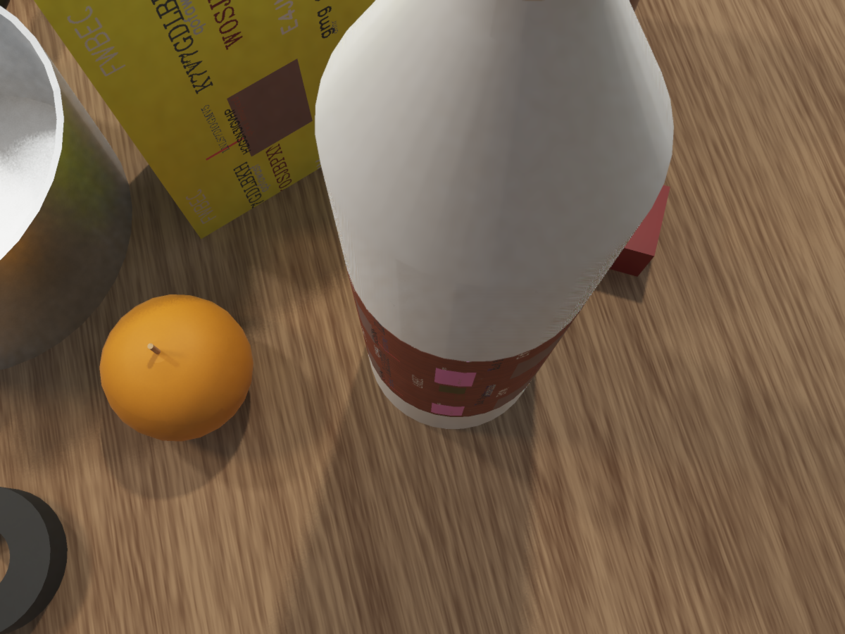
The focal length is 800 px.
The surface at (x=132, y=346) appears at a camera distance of fourteen inches.
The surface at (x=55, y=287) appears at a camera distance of fifteen inches.
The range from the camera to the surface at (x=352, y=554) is fifteen inches.
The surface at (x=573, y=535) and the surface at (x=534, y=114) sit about eleven inches from each other.
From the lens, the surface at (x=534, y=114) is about six inches away.
